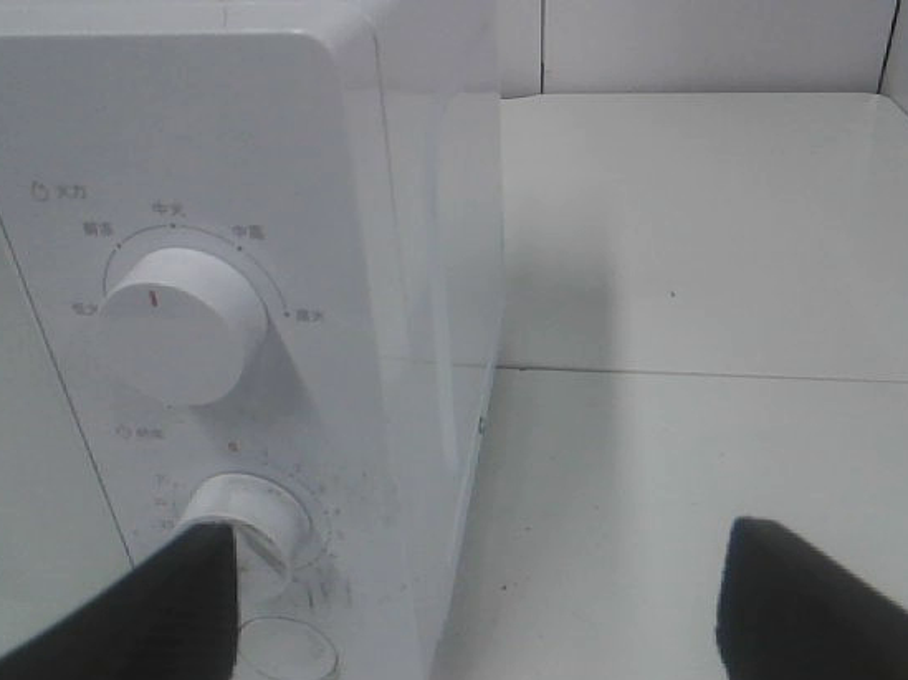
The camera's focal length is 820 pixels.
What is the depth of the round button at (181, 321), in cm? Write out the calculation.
Real span ≈ 3.9 cm
Edges: (140, 391), (219, 261)
Span in pixels = √((219 − 140)² + (391 − 261)²) = 152 px
Depth = focal length × real span ÷ span in pixels = 820 × 3.9 ÷ 152 = 21.0 cm
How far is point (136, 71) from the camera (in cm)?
18.3
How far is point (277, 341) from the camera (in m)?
0.216
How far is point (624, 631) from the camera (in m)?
0.350
